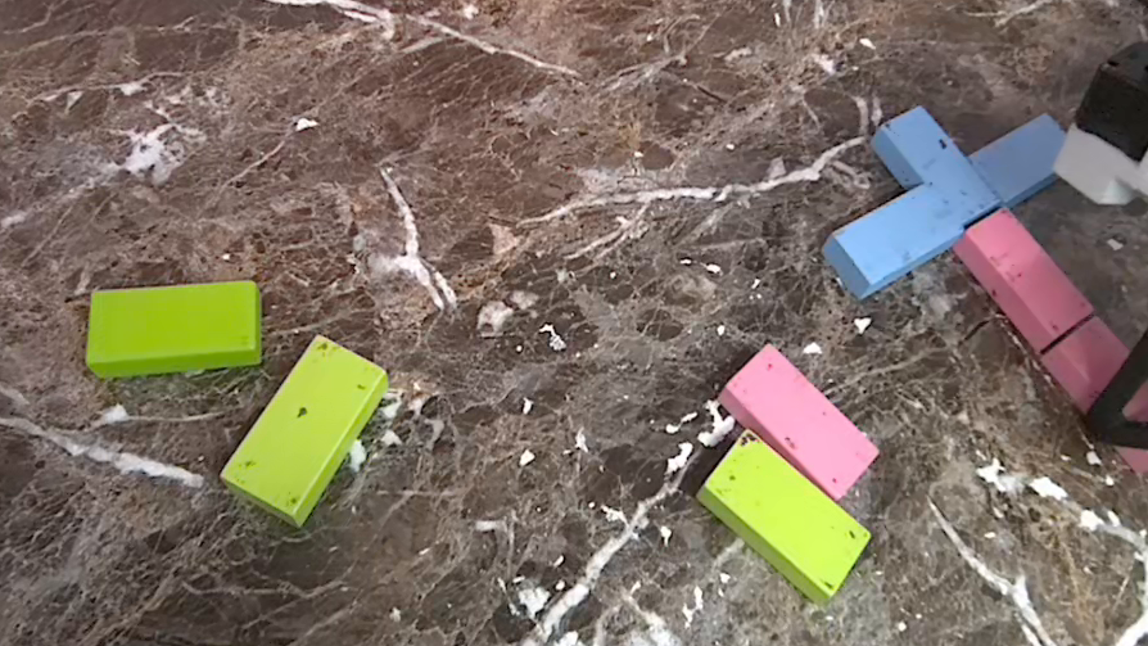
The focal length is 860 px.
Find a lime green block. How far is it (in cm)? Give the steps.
Pixel: (755, 492)
Opposite edges: (722, 462), (848, 573)
Size in the image = sqrt((848 - 722)^2 + (573 - 462)^2) = 168 px
Physical size ≈ 6.0 cm
Depth = focal length * physical size / size in the image = 860 * 6.0 / 168 = 30.7 cm
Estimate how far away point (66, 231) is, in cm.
34.6
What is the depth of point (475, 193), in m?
0.384
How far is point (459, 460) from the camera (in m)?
0.331
